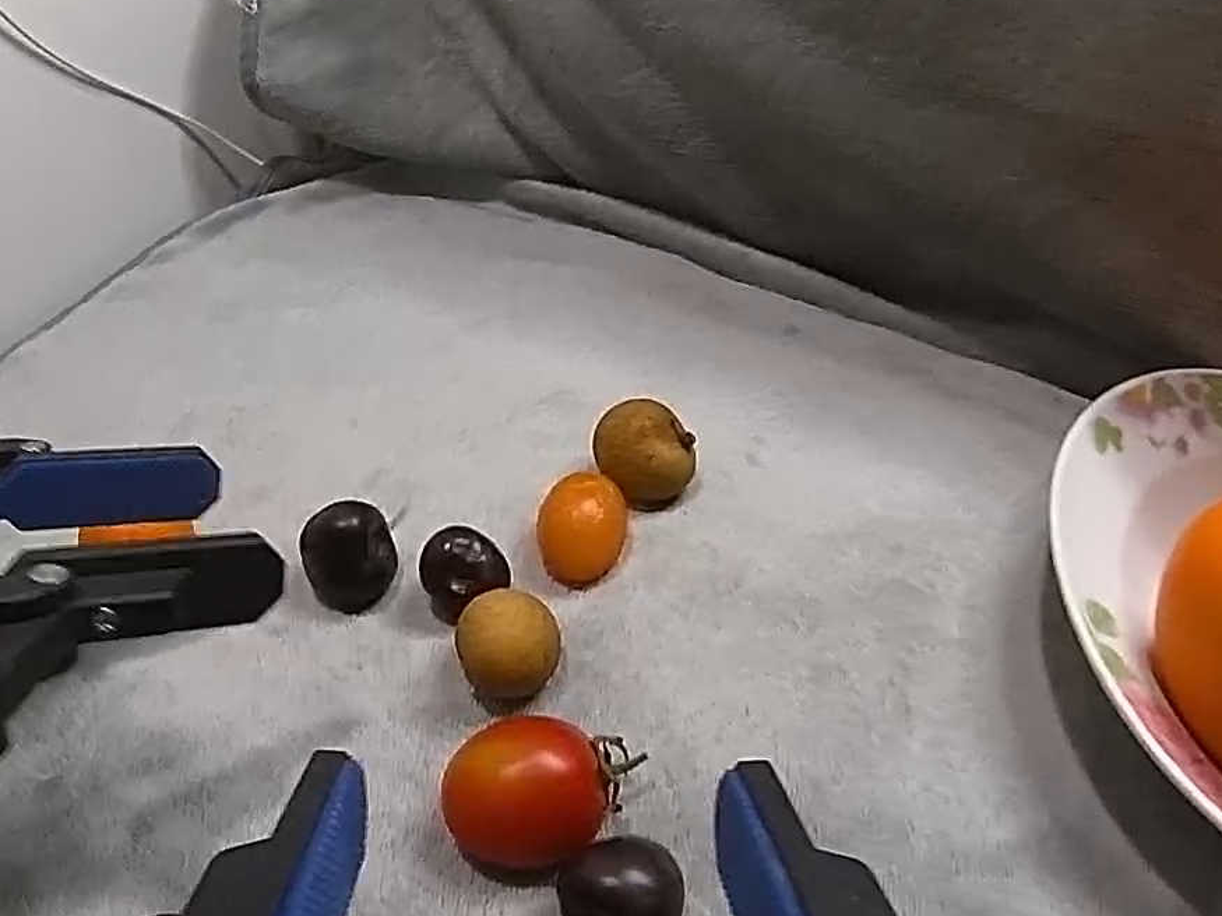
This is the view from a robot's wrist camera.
Which is the far one, the white floral-patterned plate seen at (1116,643) or the grey blanket seen at (806,349)? That would be the grey blanket.
need width of the tomato seen at (527,792)
No need to be exact. I'd say 33 millimeters.
What's the z-distance of the tomato seen at (527,792) from the camera? No need to be exact. Around 158 millimeters.
